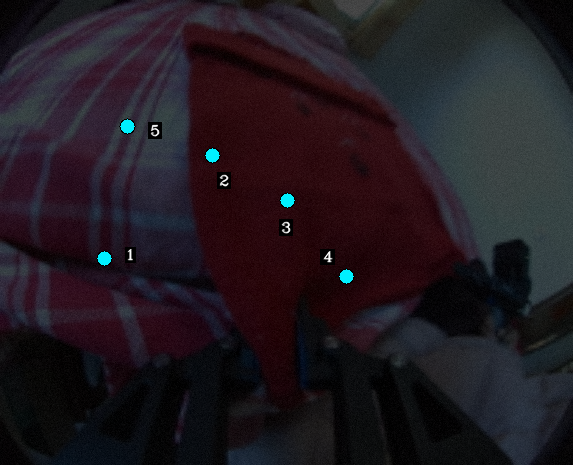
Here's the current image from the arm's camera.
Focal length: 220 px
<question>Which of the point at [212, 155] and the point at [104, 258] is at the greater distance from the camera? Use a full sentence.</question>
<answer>Seen from the camera, of the point at [212, 155] and the point at [104, 258] the further one is the point at [212, 155].</answer>
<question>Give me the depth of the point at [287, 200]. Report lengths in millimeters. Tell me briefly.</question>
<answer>The point at [287, 200] is at a depth of 131 millimeters.</answer>
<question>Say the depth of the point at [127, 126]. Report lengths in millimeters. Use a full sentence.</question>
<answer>The point at [127, 126] lies at roughly 102 millimeters from the camera.</answer>
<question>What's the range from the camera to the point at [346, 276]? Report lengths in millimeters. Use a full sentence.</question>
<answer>From where the picture was taken, the point at [346, 276] is about 151 millimeters away.</answer>
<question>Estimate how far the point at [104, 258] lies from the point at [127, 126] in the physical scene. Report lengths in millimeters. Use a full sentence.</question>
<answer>The direct distance between the point at [127, 126] and the point at [104, 258] works out to 85 millimeters.</answer>
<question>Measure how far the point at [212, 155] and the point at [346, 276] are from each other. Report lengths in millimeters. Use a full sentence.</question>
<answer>The distance of the point at [212, 155] from the point at [346, 276] is about 121 millimeters.</answer>
